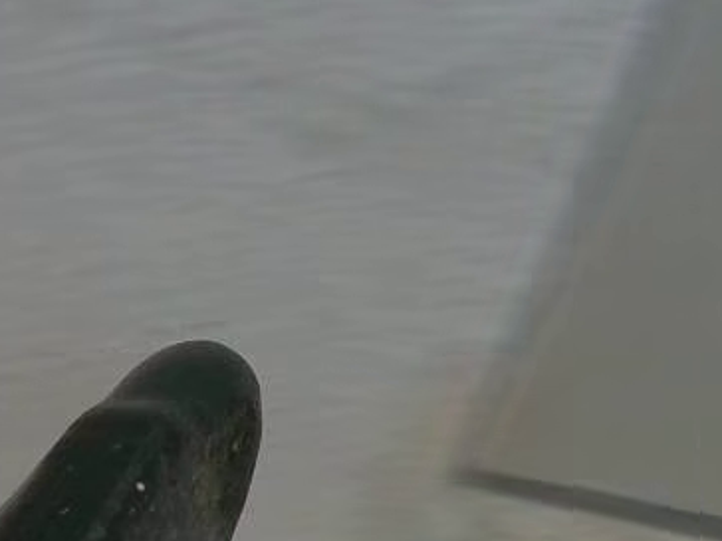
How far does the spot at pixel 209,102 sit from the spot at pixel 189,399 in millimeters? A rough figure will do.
78 mm
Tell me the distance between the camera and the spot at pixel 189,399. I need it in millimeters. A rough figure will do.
85 mm
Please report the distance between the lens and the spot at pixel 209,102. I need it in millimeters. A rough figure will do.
150 mm
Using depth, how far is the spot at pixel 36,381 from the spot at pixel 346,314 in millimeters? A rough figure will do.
63 mm
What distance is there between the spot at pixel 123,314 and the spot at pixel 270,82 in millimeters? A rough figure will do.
54 mm
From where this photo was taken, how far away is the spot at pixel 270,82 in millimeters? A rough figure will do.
149 mm
